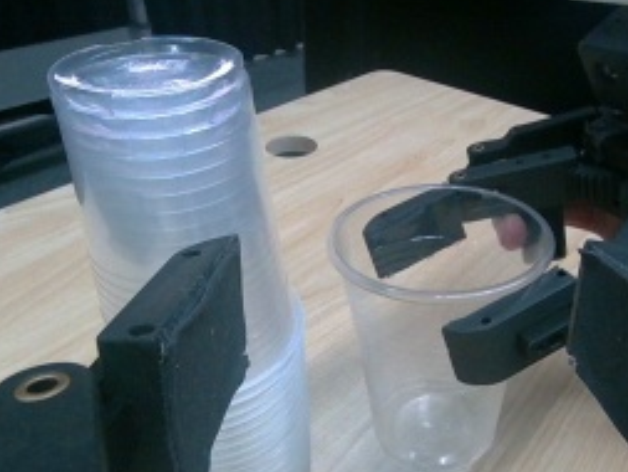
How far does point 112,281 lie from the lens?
0.16 meters

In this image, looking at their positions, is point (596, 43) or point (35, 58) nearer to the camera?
point (596, 43)

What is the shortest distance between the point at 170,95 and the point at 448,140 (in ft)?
1.45

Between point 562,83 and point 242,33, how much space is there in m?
1.73

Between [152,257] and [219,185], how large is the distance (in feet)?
0.09

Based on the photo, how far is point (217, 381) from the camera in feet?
0.29

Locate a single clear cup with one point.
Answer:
(435, 336)

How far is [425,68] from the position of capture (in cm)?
139.7

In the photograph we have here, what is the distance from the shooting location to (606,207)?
19.3cm

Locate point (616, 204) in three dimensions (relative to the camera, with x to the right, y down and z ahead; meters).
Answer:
(0.111, -0.012, 0.190)

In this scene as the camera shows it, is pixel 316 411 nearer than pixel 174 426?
No

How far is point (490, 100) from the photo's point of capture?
24.58 inches

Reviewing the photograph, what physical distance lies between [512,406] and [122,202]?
0.22 meters

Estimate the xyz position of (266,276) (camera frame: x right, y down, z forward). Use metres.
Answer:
(-0.014, 0.013, 0.171)

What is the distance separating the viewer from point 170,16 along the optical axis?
2.24 metres

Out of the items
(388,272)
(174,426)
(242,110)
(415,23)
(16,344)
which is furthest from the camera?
(415,23)

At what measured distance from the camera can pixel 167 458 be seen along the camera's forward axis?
0.239 feet

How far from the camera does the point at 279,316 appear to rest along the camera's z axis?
0.18 meters
